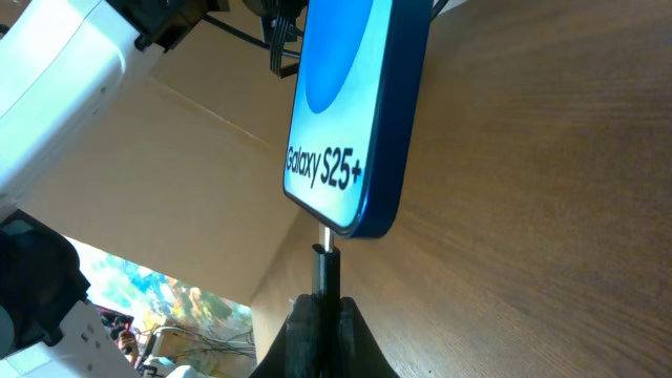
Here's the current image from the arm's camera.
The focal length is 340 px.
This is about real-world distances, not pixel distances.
The distance of the spot at pixel [109, 273] from the spot at pixel [588, 144] is about 2.37 meters.
The distance from the camera to the spot at pixel [103, 164] is 0.71 meters.
In this image, the depth of the spot at pixel [280, 342] is roughly 0.07 meters.
The picture puts the spot at pixel [109, 273] at a depth of 2.00 meters.
Relative to the camera, the spot at pixel [479, 223] sits at a depth of 0.35 meters.
Measured from the camera, the closer of the spot at pixel [588, 144] and the spot at pixel [485, 201] is the spot at pixel [588, 144].
The spot at pixel [520, 189] sits 0.33 meters from the camera.
